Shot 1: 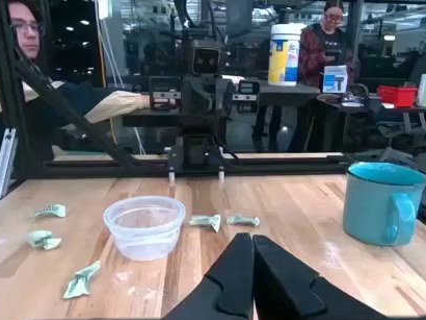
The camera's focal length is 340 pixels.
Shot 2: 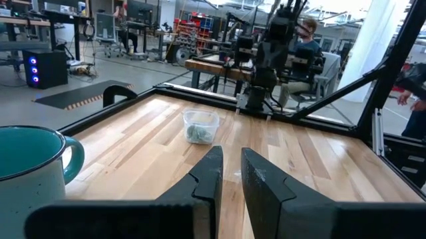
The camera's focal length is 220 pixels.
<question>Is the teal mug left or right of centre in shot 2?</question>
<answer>left</answer>
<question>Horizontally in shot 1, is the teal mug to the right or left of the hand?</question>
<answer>right</answer>
